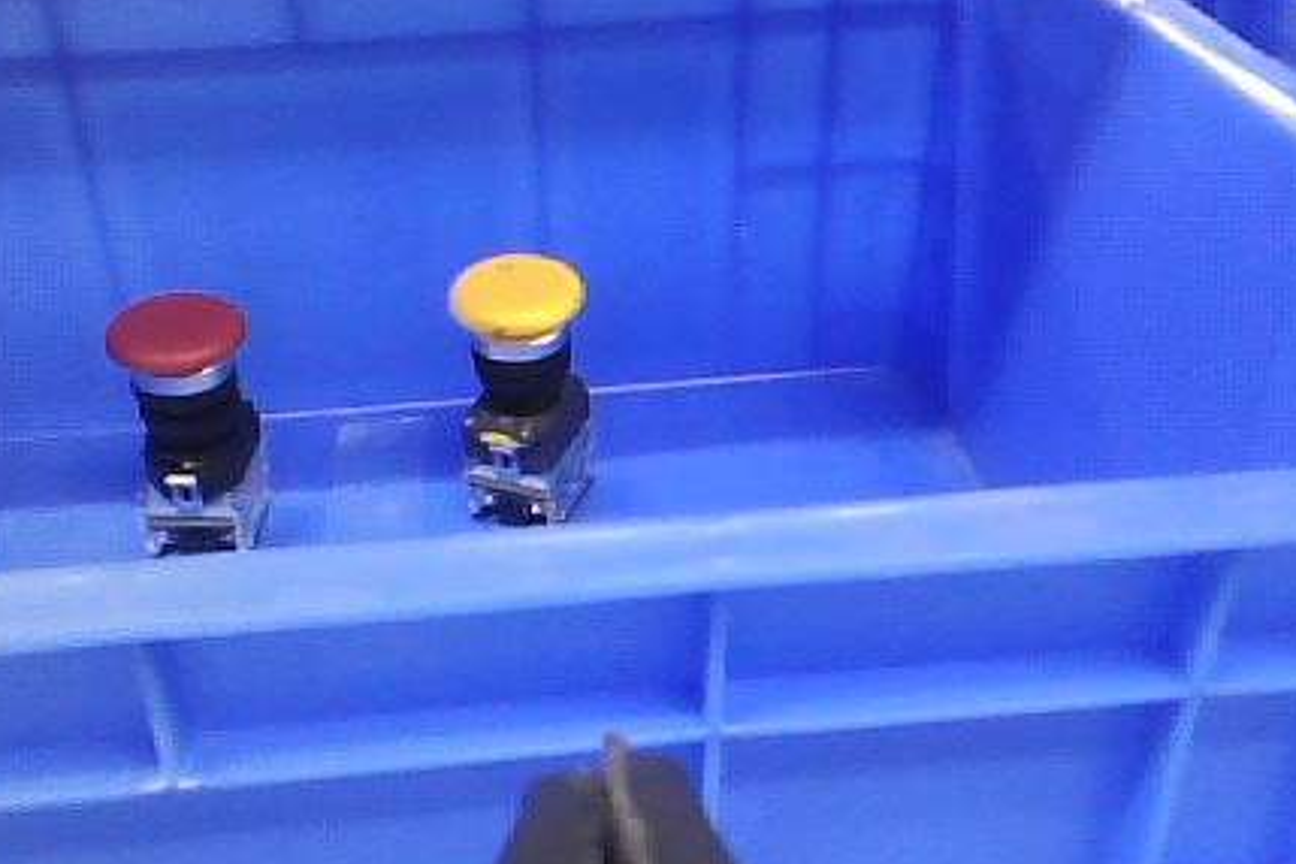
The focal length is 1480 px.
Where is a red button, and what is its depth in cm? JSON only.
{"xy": [170, 336], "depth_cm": 41.5}
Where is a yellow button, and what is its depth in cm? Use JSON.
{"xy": [512, 294], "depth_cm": 42.1}
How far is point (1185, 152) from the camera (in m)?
0.333
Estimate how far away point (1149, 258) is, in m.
0.351
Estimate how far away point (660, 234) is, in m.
0.490
